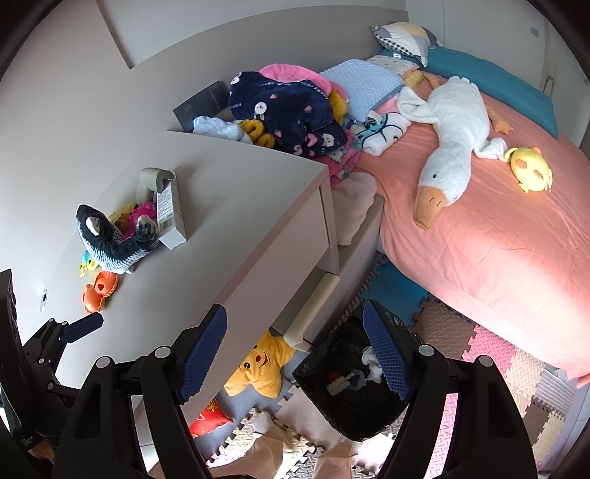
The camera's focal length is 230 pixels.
Input: In this picture, how far from the camera is the yellow star plush at (261, 368) (millimetres)?
Output: 759 mm.
Input: camera to the pink bed at (479, 240) distance pls
Give it in millimetres.
Output: 471 mm.
Input: Tell me which of the goose plush at (449, 140) and pixel (456, 275) sits nearer to the lens.
Output: The goose plush at (449, 140).
Input: what is distance of pixel (273, 107) to the camera
Give it in millimetres.
Output: 439 mm.
